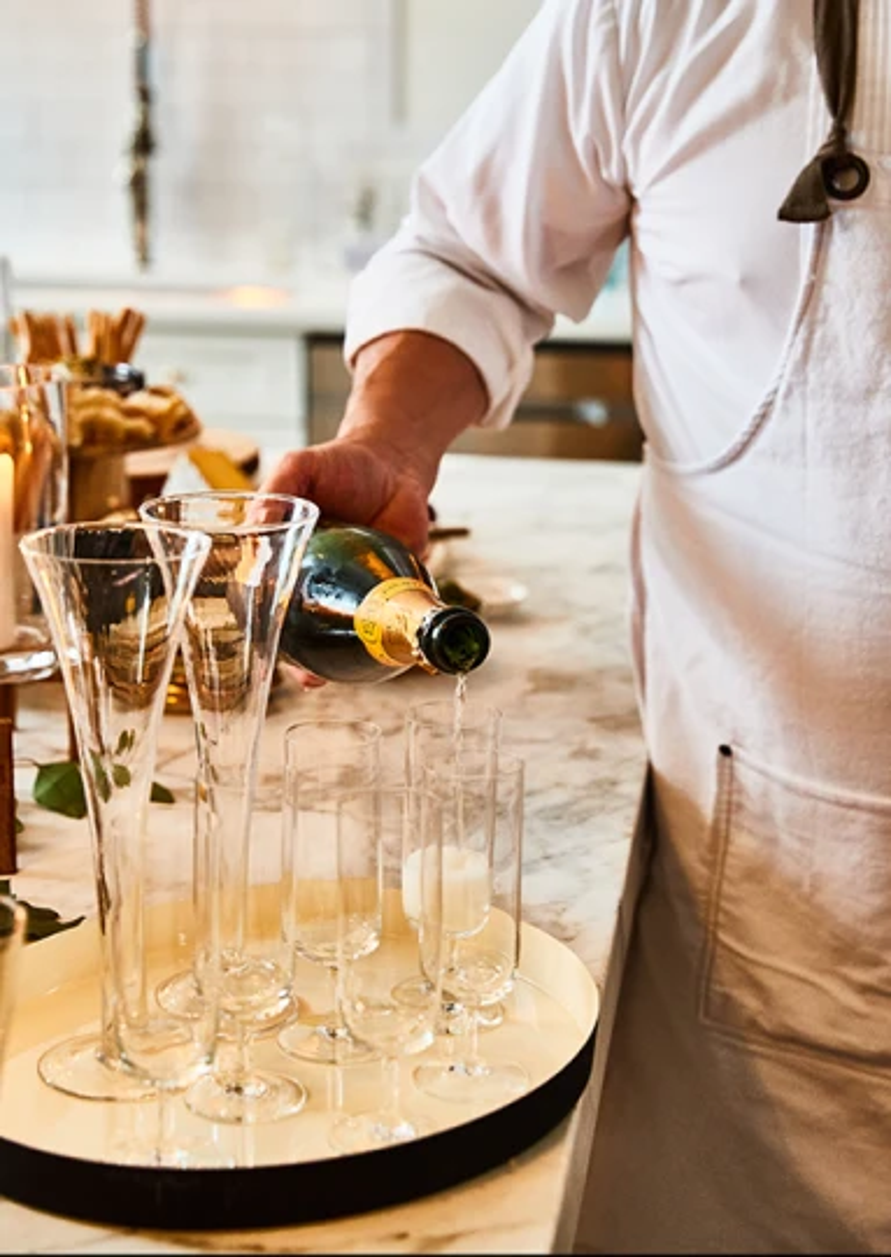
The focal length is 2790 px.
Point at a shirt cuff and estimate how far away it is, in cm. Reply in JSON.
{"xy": [447, 320], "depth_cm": 167.1}
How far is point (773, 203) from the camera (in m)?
1.48
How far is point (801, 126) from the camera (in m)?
1.47
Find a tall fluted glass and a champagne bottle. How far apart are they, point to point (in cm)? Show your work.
Tall fluted glass: at (229, 764), depth ≈ 119.9 cm
Champagne bottle: at (373, 613), depth ≈ 136.1 cm
Difference across the image ≈ 8.8 cm
Depth difference = 136.1 - 119.9 = 16.2 cm
Straight-line distance = sqrt(difference across the image^2 + depth difference^2) = sqrt(8.8^2 + 16.2^2) = 18.4 cm
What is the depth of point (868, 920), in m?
1.52
